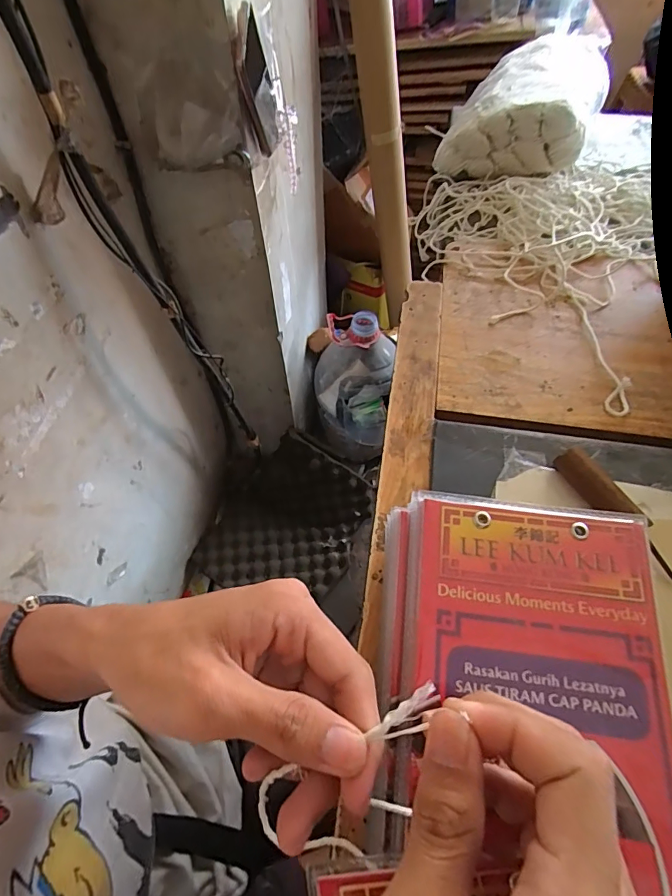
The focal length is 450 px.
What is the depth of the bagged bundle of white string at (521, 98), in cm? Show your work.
Edge pixels: (435, 172), (598, 44)
Physical size ≈ 25.8 cm
Size in pixels = sqrt((598 - 435)^2 + (172 - 44)^2) = 207 px
Distance from the camera = focal length * physical size / size in pixels = 450 * 25.8 / 207 = 56.1 cm
